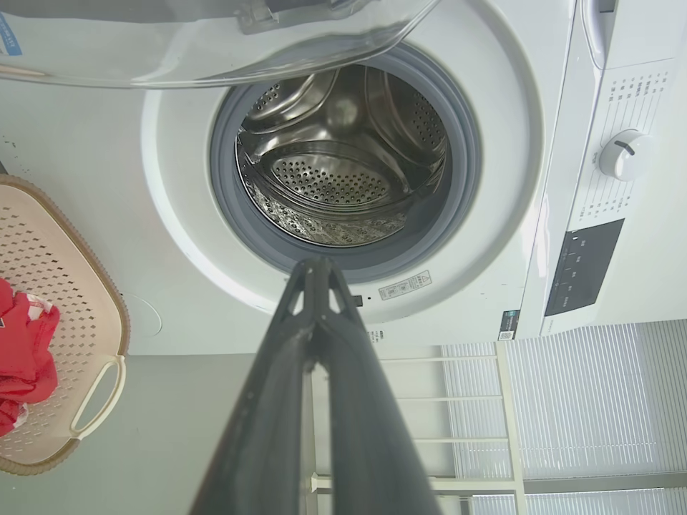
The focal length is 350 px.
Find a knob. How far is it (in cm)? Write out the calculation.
Position in the image: (622, 153)
Edge pixels: (616, 179), (635, 129)
Size in the image = √((635 − 616)² + (179 − 129)²) = 53 px
True size ≈ 5.9 cm
Depth = focal length × true size ÷ size in the image = 350 × 5.9 ÷ 53 = 39.0 cm
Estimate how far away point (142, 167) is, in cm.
45.8
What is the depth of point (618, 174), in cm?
40.7
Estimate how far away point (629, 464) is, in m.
1.325
